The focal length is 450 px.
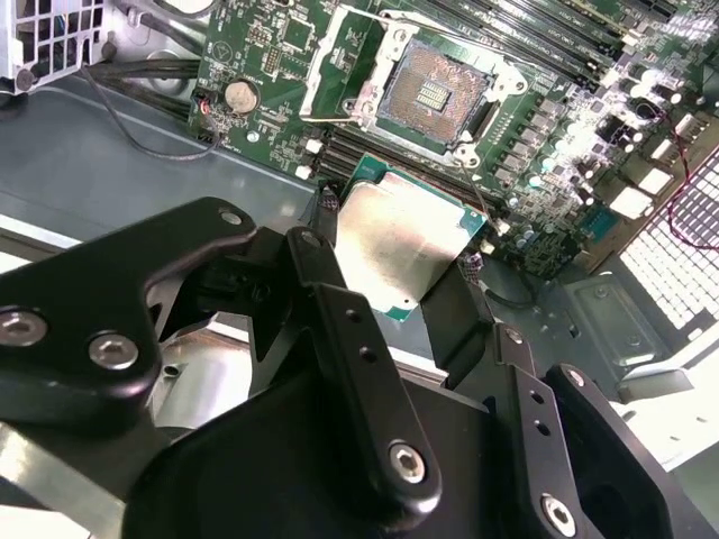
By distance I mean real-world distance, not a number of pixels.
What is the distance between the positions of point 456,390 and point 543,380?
2.3 cm

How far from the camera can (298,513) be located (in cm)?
5.8

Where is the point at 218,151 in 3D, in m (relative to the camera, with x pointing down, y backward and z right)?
(-0.080, -0.307, -0.096)

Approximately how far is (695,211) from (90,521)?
1.061 ft

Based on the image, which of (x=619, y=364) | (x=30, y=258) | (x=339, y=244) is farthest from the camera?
(x=619, y=364)

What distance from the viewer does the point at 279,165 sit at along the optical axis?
1.039ft

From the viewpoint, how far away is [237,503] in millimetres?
56

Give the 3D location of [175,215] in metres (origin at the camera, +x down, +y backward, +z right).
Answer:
(-0.011, -0.098, -0.040)

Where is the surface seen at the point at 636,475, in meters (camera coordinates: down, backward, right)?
(0.043, -0.090, 0.057)

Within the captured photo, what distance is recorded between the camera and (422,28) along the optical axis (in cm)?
26.2

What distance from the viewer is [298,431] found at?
2.73 inches

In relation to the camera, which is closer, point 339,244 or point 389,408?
point 389,408

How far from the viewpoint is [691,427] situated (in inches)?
20.09

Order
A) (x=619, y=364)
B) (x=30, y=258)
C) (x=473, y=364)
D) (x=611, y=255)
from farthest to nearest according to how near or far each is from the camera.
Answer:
1. (x=611, y=255)
2. (x=619, y=364)
3. (x=30, y=258)
4. (x=473, y=364)

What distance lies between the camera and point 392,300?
0.16m

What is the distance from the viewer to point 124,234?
3.37 inches

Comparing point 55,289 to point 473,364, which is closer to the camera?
point 55,289

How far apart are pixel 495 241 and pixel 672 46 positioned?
15.8 cm

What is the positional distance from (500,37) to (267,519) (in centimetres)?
28.5

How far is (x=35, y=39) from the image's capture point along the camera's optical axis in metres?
0.22

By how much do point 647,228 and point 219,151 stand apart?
29.5cm

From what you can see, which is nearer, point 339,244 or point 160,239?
point 160,239

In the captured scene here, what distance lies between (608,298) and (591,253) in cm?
5.4
